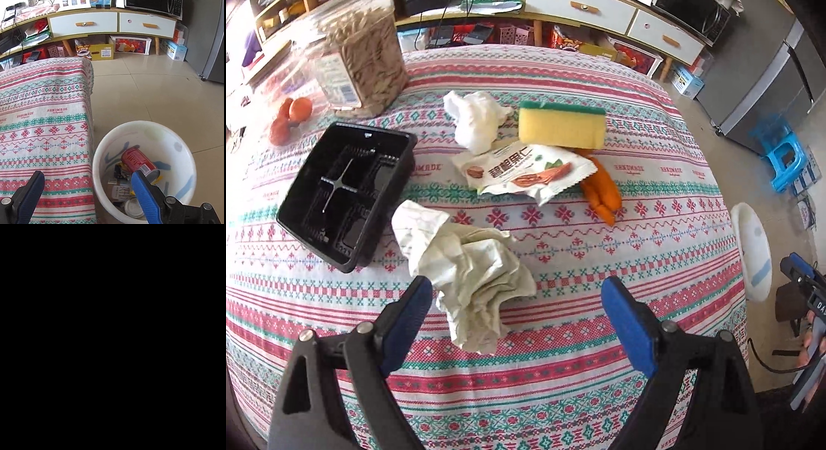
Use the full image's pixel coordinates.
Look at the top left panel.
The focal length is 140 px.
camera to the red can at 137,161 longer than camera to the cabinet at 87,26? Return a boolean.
false
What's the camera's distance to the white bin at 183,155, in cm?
around 24 cm
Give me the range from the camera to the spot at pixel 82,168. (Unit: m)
around 0.19 m
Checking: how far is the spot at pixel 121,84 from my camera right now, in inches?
around 33 in
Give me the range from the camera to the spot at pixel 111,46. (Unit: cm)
around 97 cm
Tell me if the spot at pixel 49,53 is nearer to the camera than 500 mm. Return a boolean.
false
